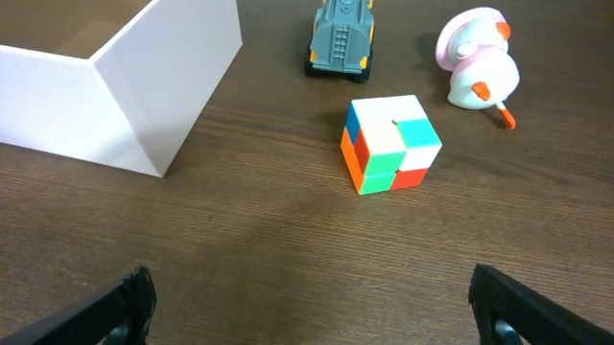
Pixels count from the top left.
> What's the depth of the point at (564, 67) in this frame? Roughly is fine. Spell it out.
three hundred forty-two millimetres
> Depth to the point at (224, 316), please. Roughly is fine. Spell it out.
one hundred eighty-four millimetres
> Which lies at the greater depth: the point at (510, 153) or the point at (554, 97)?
the point at (554, 97)
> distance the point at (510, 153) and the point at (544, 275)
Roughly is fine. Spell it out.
one hundred five millimetres
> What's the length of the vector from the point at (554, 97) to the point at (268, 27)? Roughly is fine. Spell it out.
three hundred seventeen millimetres
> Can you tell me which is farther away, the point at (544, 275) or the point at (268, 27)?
the point at (268, 27)
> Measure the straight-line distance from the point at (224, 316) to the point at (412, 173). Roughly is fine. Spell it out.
one hundred fifty-seven millimetres
